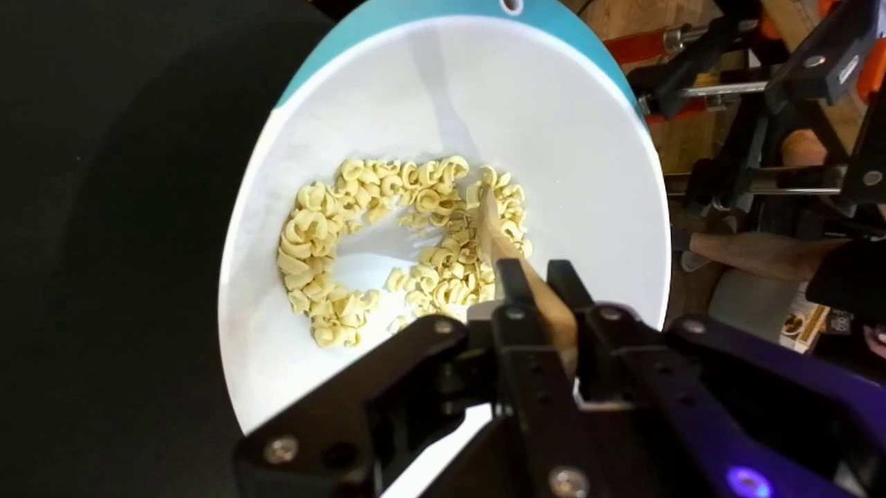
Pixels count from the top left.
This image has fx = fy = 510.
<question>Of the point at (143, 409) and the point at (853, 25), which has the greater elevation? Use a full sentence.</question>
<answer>Of the point at (143, 409) and the point at (853, 25), the point at (853, 25) is higher.</answer>
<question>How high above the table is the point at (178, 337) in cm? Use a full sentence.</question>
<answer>Measured up from the table, the point at (178, 337) is at 0.0 cm.</answer>
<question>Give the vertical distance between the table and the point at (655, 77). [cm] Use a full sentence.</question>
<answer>Relative to the table, the height of the point at (655, 77) is 15.8 cm.</answer>
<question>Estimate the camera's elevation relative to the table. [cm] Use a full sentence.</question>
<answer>The lens's height over the table is 38.7 cm.</answer>
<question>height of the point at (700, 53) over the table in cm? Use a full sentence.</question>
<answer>The point at (700, 53) is 16.5 cm above the table.</answer>
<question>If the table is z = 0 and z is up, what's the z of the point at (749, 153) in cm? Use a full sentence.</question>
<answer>Measured up from the table, the point at (749, 153) is at 16.2 cm.</answer>
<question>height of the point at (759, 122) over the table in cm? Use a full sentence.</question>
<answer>The point at (759, 122) is 16.3 cm above the table.</answer>
